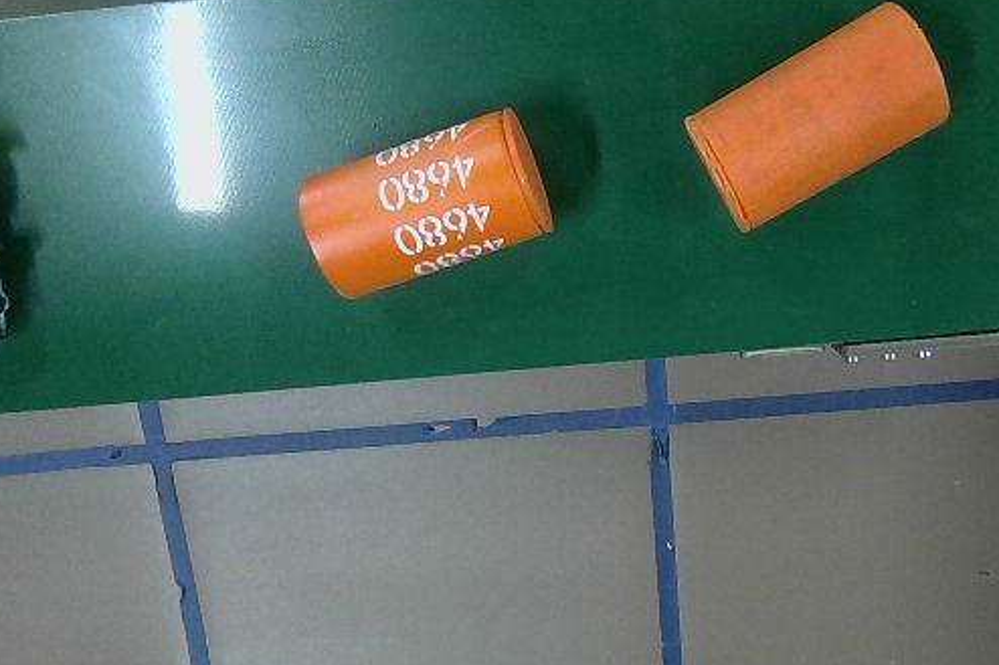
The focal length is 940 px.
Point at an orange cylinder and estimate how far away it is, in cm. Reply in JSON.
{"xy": [864, 89], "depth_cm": 32.2}
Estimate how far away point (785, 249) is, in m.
0.364
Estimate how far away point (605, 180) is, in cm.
36.0
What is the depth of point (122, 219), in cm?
36.6
